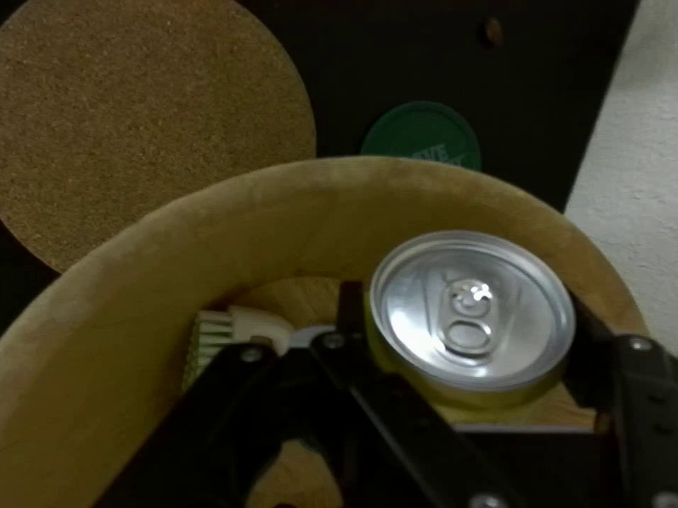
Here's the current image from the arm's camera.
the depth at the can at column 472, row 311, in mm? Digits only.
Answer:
147
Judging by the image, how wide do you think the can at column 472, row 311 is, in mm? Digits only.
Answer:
55
